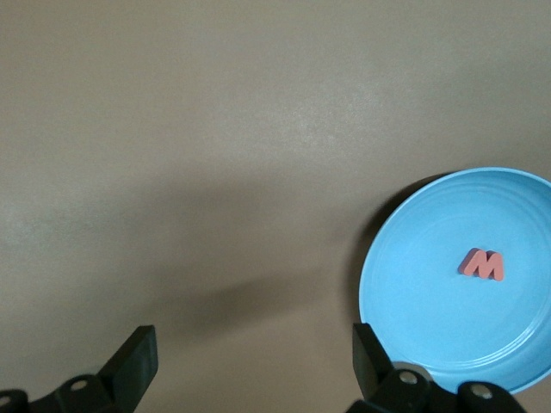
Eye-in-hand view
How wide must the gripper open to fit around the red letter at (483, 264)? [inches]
That'd be about 0.9 inches.
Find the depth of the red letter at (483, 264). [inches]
It's 10.8 inches away.
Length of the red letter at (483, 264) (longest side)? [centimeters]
I make the red letter at (483, 264) about 3.3 centimeters.
